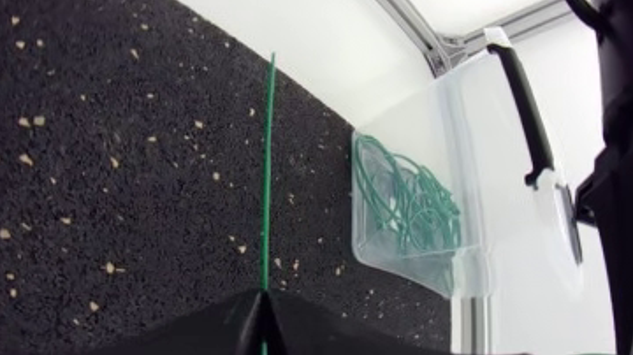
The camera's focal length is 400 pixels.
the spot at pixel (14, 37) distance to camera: 0.16 metres
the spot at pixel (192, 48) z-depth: 0.27 metres
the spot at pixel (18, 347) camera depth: 0.13 metres
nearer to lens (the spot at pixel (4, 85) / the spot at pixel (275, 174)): The spot at pixel (4, 85)
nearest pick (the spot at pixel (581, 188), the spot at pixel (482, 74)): The spot at pixel (581, 188)
